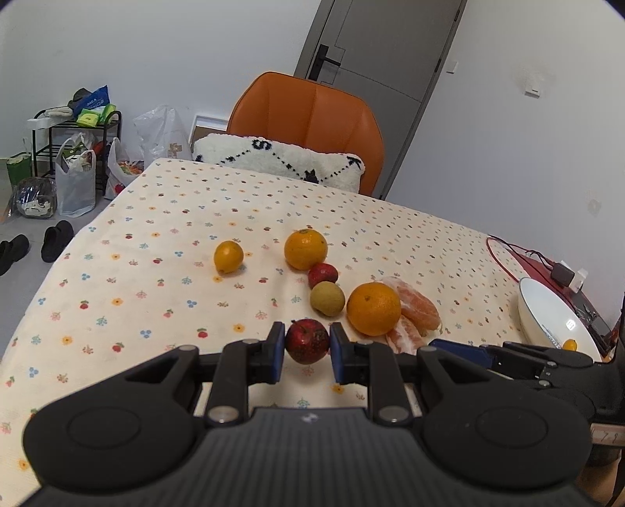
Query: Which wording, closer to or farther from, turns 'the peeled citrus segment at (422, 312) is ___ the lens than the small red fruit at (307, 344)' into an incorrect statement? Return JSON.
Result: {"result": "closer to"}
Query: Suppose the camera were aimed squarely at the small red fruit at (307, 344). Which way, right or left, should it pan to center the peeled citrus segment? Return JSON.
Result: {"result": "right"}
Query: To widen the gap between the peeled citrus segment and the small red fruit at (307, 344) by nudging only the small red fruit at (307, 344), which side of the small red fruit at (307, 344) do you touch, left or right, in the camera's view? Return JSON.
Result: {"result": "right"}
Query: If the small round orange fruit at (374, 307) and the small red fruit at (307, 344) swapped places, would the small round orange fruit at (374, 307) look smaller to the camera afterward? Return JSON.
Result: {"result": "no"}
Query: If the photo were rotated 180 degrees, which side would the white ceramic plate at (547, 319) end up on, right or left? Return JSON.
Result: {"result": "left"}
